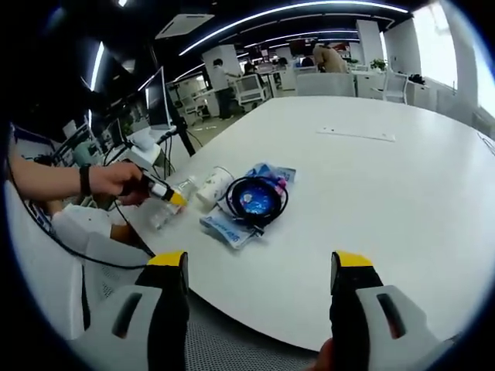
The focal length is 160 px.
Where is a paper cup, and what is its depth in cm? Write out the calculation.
Position in the image: (213, 188)
Endpoints: (203, 203), (226, 170)
Apparent span = sqrt((226 - 203)**2 + (203 - 170)**2) = 40 px
Physical span ~ 9.0 cm
Distance from the camera = focal length * physical span / apparent span = 160 * 9.0 / 40 = 36.0 cm
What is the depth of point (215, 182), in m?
0.349
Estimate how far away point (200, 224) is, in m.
0.340
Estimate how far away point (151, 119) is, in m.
0.642
